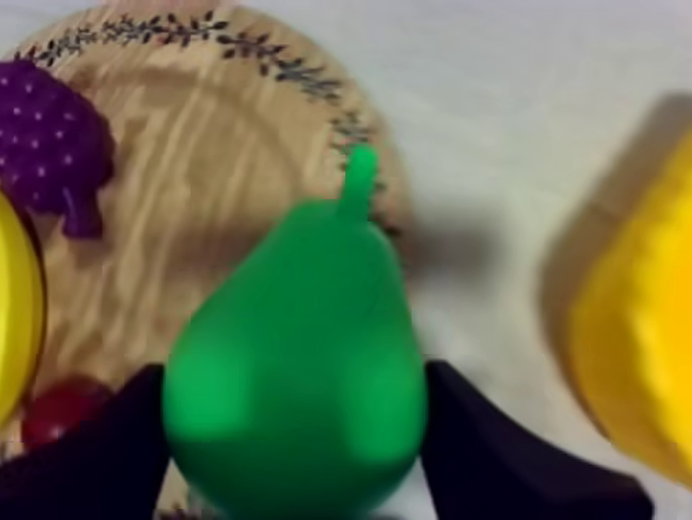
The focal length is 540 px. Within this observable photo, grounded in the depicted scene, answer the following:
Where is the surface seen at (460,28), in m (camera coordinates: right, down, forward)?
(0.068, -0.135, 0.290)

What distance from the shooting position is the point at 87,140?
0.237 metres

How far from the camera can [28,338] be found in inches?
9.15

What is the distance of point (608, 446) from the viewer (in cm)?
26.1

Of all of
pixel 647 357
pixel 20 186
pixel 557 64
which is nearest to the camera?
pixel 647 357

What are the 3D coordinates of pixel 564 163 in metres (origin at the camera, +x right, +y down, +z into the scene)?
(0.123, -0.054, 0.282)

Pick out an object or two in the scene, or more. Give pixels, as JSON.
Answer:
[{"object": "green pear", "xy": [293, 396]}]

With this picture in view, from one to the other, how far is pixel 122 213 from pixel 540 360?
0.233 metres

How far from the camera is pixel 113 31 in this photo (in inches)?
10.67

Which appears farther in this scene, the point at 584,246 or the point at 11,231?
the point at 584,246

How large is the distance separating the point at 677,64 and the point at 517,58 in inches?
5.00

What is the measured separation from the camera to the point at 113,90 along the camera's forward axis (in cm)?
27.2

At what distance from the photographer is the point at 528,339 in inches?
10.52

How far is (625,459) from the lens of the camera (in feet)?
0.855

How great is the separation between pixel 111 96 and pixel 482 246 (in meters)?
0.220

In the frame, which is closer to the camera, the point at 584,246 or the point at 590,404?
the point at 590,404

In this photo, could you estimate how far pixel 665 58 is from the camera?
0.298m

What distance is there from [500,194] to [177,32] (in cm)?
19.9
